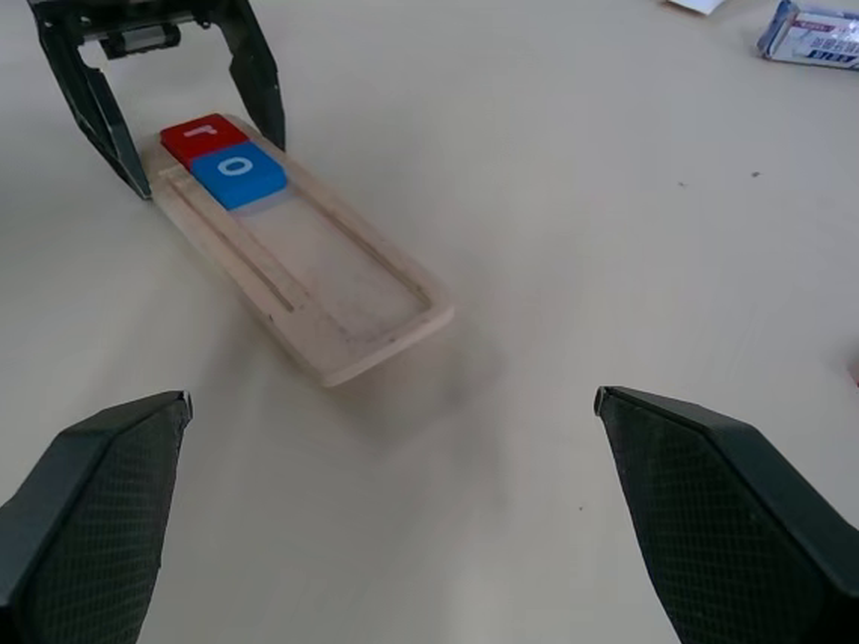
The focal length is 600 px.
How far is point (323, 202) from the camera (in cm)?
25.7
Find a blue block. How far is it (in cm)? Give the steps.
Position in the image: (237, 174)
Opposite edges: (205, 187), (274, 161)
Span in pixels = √((274 − 205)² + (187 − 161)²) = 74 px
True span ≈ 3.4 cm
Depth = focal length × true span / span in pixels = 600 × 3.4 / 74 = 27.6 cm
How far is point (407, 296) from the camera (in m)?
0.225
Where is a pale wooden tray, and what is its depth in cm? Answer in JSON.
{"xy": [344, 300], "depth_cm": 22.2}
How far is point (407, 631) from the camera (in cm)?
16.3
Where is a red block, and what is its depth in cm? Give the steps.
Position in the image: (207, 134)
Opposite edges: (169, 152), (229, 124)
Span in pixels = √((229 − 169)² + (152 − 124)²) = 66 px
True span ≈ 3.3 cm
Depth = focal length × true span / span in pixels = 600 × 3.3 / 66 = 30.0 cm
